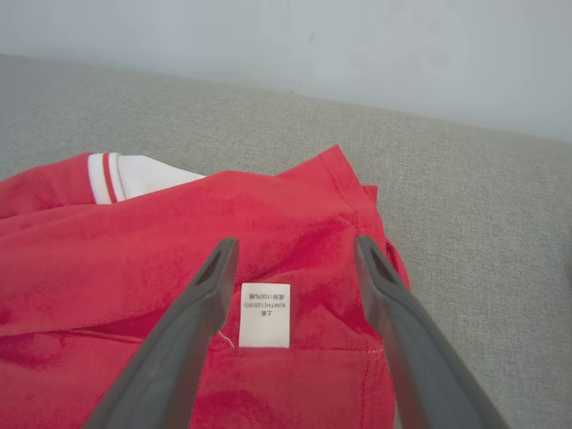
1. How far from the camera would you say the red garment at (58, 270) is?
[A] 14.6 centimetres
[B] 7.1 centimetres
A
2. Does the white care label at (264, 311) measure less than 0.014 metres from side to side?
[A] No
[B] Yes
A
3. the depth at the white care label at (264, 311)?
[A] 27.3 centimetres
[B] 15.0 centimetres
B
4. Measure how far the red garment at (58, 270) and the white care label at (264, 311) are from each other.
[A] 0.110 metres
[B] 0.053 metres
A
